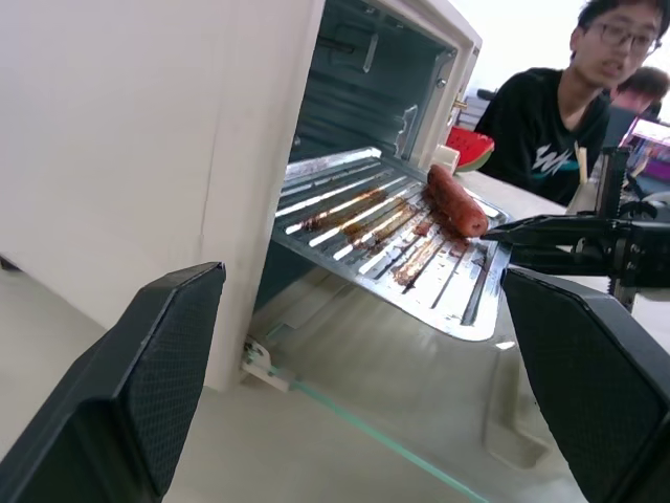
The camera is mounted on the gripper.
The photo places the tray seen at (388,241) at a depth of 24.8 centimetres.
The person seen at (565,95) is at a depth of 96.7 centimetres.
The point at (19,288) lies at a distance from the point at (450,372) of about 24.5 centimetres.
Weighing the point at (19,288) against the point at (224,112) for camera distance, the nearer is the point at (224,112).
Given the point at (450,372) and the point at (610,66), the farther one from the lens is the point at (610,66).
